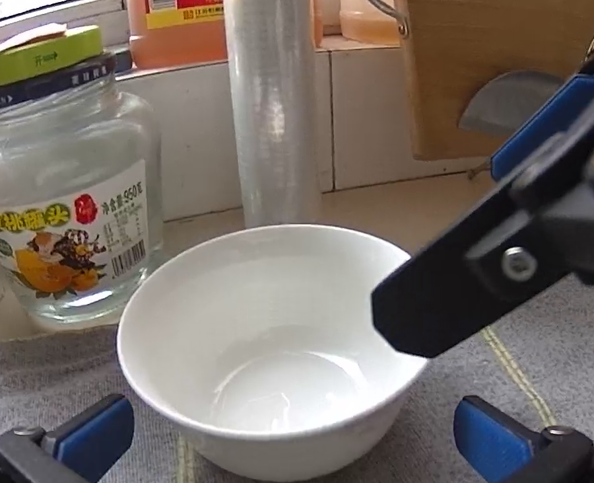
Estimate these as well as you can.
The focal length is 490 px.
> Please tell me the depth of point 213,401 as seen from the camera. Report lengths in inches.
Point 213,401 sits about 7.4 in away.
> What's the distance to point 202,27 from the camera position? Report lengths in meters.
Maybe 0.305 m.
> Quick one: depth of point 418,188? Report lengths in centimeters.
About 37.5 cm.
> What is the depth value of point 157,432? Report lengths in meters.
0.187 m from the camera.
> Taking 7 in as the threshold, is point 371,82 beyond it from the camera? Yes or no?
Yes
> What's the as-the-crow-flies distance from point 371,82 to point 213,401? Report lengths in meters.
Approximately 0.255 m.
